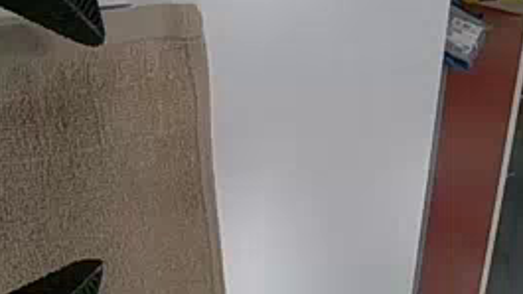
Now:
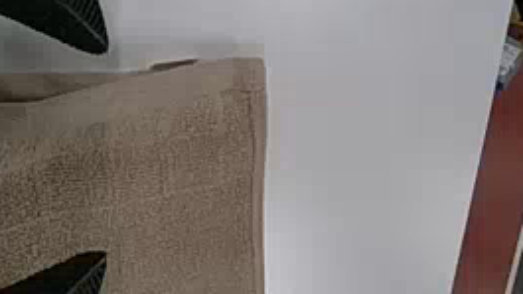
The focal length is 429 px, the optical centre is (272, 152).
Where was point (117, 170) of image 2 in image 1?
[48, 119]
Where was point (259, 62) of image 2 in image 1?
[194, 8]
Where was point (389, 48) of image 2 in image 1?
[332, 0]
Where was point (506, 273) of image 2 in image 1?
[483, 248]
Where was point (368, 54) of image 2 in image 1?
[310, 5]
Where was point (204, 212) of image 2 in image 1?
[148, 164]
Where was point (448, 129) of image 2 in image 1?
[400, 84]
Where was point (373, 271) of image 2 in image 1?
[335, 229]
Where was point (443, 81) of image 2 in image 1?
[390, 36]
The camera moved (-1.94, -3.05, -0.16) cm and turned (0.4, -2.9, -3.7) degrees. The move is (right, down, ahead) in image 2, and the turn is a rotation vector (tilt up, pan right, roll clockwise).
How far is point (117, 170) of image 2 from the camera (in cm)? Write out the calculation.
Same point in image 1: (48, 119)
Lens distortion: small
With the camera's turn undone = (48, 119) rotated by (-0.4, 2.9, 3.7) degrees = (77, 109)
Shift in y = 109 - 170 = -61 px
Pixels from centre = 109 - 152 = -43 px
Depth = (focal length · move down - pixels from centre · move ahead) / shift = (429 · (-3.05) - (-43) · (-0.16)) / (-61) = (-1308.45 - 6.88) / (-61) = -1315.33 / (-61) = 21.6 cm
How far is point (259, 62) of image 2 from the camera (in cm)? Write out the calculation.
Same point in image 1: (194, 8)
Lens distortion: small
With the camera's turn undone = (194, 8) rotated by (-0.4, 2.9, 3.7) degrees = (226, 8)
Shift in y = 8 - 62 = -54 px
Pixels from centre = 8 - 152 = -144 px
Depth = (focal length · move down - pixels from centre · move ahead) / shift = (429 · (-3.05) - (-144) · (-0.16)) / (-54) = (-1308.45 - 23.04) / (-54) = -1331.49 / (-54) = 24.7 cm
